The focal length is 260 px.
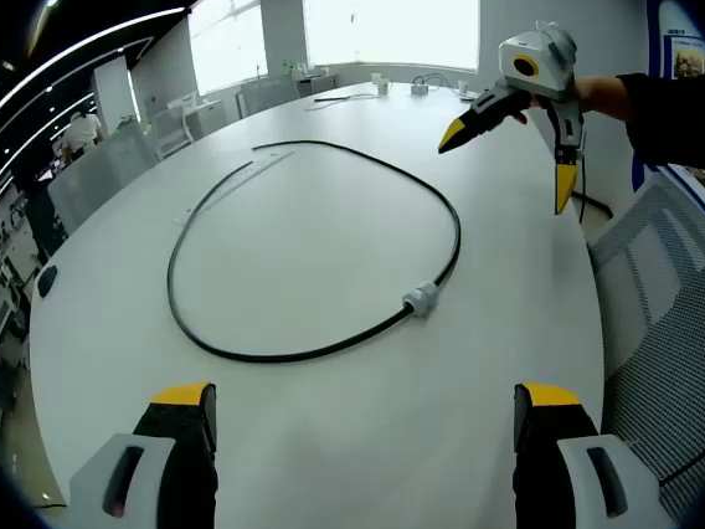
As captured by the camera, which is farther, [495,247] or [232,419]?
[495,247]

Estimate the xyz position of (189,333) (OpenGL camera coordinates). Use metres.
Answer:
(-0.177, -0.072, -0.236)

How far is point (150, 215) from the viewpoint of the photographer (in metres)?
0.469

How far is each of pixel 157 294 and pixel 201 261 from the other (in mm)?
85

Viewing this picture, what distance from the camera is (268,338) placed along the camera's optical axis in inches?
8.95

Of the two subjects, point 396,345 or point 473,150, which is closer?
point 396,345

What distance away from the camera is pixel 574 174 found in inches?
6.60

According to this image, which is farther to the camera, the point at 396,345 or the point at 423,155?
the point at 423,155

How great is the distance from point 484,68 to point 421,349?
96.14 inches

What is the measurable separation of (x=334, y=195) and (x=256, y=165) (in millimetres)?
247

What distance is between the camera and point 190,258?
32.8cm

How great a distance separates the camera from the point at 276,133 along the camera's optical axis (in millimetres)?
638

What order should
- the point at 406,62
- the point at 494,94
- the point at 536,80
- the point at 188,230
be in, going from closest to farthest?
the point at 536,80 < the point at 494,94 < the point at 188,230 < the point at 406,62

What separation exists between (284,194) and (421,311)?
0.283 metres

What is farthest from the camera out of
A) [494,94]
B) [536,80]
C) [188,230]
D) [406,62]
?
[406,62]

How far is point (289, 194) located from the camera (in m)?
0.390

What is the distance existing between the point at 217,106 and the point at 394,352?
12.434ft

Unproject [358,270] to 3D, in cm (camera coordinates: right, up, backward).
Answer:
(0.6, -0.6, -26.7)

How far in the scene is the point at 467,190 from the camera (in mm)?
335

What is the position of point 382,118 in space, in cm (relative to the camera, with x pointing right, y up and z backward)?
(7.3, 37.0, -58.9)

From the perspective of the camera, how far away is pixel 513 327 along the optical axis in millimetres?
195

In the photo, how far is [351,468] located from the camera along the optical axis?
0.475 feet

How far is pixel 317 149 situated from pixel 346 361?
435 millimetres
